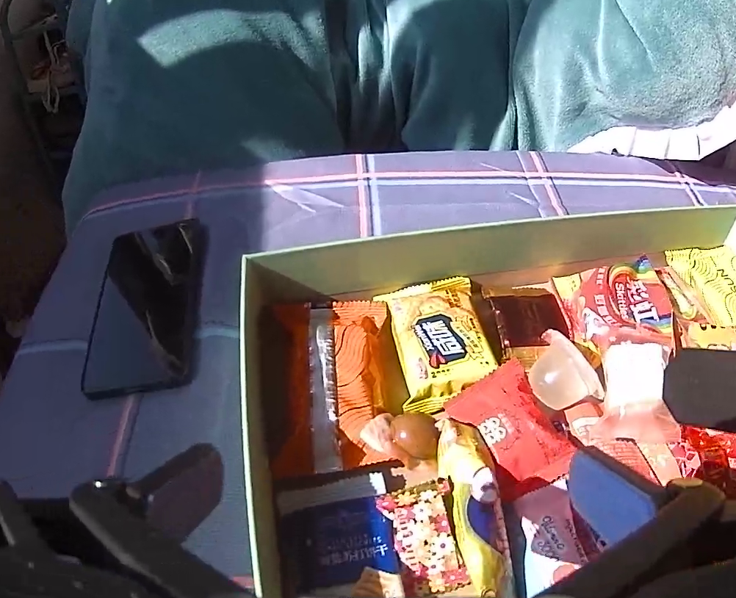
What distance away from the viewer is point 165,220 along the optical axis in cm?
44.5

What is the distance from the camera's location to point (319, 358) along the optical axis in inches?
11.99

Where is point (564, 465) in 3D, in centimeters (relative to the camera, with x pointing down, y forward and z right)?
(8.5, 25.8, 10.0)

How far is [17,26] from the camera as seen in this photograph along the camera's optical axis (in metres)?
0.974

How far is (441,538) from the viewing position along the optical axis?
0.234 m

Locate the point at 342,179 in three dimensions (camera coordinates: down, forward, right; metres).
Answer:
(-0.104, 0.470, -0.023)

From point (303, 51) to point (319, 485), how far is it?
0.440 meters

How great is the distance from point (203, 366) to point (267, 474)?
10.2 cm

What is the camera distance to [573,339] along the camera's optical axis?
1.082 ft

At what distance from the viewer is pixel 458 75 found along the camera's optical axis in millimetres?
538

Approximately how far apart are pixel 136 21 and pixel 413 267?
404 mm

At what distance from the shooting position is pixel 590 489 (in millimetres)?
120

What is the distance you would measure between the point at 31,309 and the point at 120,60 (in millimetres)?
497

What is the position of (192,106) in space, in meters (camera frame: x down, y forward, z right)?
(-0.187, 0.487, -0.171)

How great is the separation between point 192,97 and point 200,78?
2.1cm

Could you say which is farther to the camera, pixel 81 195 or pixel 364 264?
pixel 81 195

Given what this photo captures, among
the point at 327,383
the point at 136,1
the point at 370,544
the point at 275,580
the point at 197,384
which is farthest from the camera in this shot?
the point at 136,1

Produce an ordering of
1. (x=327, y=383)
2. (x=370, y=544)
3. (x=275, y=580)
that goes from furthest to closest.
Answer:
(x=327, y=383)
(x=370, y=544)
(x=275, y=580)

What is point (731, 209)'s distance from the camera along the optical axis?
356 mm

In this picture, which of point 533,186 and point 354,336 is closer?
point 354,336

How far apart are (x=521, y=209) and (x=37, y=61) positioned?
1.251 m

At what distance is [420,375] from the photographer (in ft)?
0.984
